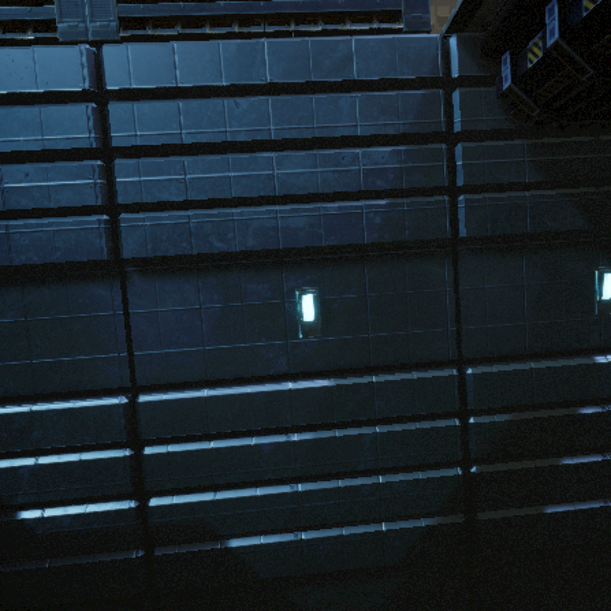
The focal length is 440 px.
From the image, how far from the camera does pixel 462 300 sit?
7977mm

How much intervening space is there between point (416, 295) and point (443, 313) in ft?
2.04

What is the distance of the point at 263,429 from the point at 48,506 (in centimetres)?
407

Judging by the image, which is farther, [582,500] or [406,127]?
[582,500]

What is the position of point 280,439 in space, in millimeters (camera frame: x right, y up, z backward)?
(-418, -2426, -7992)

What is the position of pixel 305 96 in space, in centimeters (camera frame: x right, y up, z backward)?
(2, 362, -758)

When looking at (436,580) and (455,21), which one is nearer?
(455,21)

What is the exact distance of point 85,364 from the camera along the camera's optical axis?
26.6 feet

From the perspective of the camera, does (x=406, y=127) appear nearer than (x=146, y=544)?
Yes

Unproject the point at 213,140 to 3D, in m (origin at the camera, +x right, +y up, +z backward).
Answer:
(-1.54, 2.83, -7.62)

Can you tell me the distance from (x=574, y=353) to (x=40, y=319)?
393 inches

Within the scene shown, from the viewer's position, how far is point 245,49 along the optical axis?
752 cm

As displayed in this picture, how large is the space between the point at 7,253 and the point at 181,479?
4.86 m

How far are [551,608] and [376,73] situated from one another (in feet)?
35.4

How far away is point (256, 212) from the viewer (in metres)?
7.70

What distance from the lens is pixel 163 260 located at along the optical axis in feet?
25.8

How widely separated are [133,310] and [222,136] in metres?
3.44

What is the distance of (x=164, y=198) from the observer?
7700 millimetres

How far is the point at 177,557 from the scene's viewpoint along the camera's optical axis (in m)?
8.13

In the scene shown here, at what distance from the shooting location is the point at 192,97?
25.5ft

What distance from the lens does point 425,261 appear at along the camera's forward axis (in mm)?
7941
